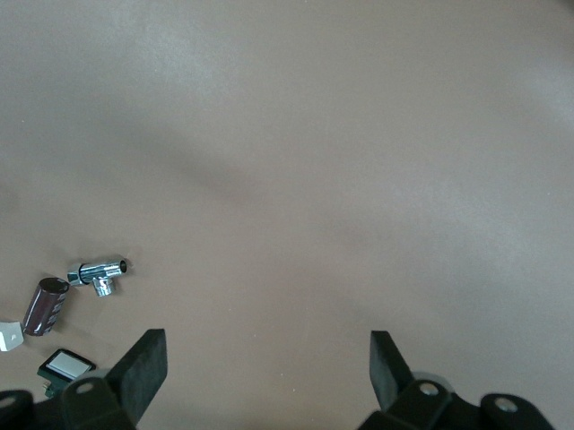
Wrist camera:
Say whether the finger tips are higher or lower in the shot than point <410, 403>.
In the shot, the finger tips appear higher than point <410, 403>.
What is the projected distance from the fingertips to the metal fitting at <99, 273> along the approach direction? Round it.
Approximately 0.21 m.
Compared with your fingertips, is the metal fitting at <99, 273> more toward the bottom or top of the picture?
The metal fitting at <99, 273> is nearer the top of the picture than the fingertips.
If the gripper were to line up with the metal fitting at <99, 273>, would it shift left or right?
Left, no doubt.
